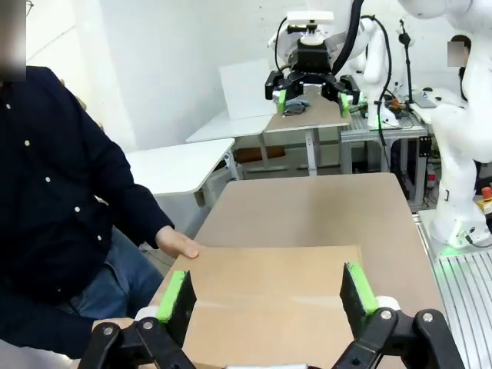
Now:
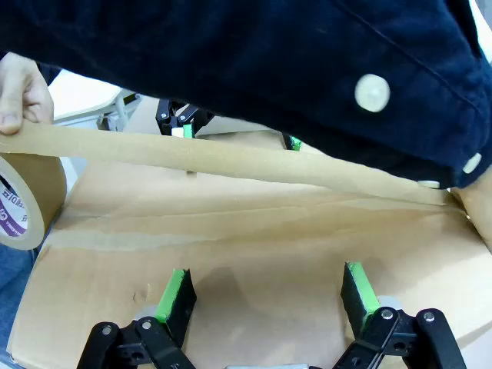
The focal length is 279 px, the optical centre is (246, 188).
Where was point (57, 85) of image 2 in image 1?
[155, 159]
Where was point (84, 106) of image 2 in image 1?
[178, 188]
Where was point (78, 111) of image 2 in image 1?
[173, 192]
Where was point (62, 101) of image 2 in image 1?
[160, 179]
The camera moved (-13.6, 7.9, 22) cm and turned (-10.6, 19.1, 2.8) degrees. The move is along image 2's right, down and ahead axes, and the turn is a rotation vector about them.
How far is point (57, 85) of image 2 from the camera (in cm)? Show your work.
Match in image 1: (155, 159)
Lens distortion: too large to triangulate
Depth by eye ~ 97.5 cm
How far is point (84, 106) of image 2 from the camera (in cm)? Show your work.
Match in image 1: (178, 188)
Lens distortion: too large to triangulate
Depth by eye ~ 71.5 cm
